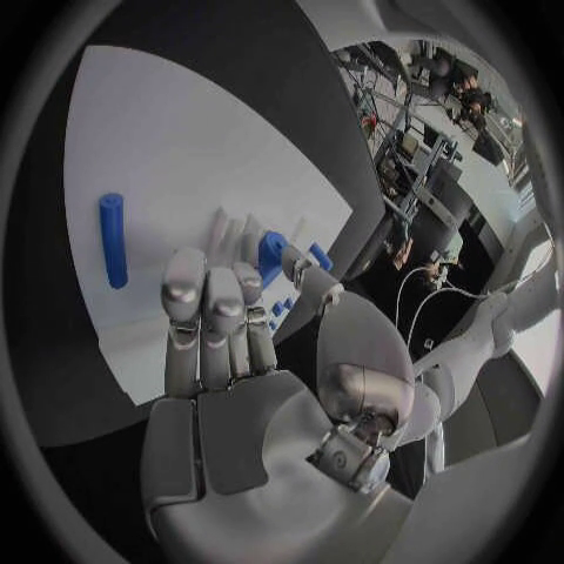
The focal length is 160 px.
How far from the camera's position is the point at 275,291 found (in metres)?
0.26

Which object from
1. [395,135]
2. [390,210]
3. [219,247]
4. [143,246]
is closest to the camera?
[143,246]

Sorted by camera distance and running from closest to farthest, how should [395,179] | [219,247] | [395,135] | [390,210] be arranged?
[219,247] → [395,135] → [395,179] → [390,210]

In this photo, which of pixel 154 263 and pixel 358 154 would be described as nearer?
pixel 154 263

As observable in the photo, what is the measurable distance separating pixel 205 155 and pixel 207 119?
0.02 metres

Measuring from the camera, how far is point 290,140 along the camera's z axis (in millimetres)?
116

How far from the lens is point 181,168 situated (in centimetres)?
7.9

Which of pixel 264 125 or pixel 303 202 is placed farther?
pixel 303 202

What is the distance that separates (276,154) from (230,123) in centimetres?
4.6

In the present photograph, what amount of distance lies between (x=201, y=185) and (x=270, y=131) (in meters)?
0.06

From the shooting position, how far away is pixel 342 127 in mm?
134

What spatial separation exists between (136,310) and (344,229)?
1.221 ft

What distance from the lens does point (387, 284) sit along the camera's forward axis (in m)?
2.17

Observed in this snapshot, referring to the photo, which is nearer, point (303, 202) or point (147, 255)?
point (147, 255)

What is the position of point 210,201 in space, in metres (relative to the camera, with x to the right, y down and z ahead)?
(-0.051, -0.048, 0.108)

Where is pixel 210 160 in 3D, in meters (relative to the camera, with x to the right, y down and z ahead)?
(-0.045, -0.065, 0.088)

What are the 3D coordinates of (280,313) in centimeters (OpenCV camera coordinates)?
(0.5, 5.0, 29.6)

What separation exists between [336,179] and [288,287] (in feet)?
0.55

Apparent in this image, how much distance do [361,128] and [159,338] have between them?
33.0cm

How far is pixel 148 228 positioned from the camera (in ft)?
0.28

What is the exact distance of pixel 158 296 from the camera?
125mm

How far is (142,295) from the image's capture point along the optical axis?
0.11m

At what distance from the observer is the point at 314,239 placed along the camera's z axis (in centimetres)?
24.4
